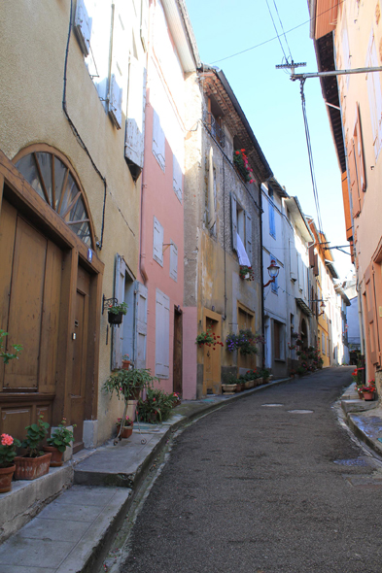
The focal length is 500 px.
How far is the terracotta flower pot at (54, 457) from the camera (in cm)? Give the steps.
Edges: (53, 446), (53, 467)
Real size ≈ 15.9 cm
Apparent size = 467 − 446 = 21 px
Depth = focal length × real size / apparent size = 500 × 15.9 / 21 = 378.6 cm
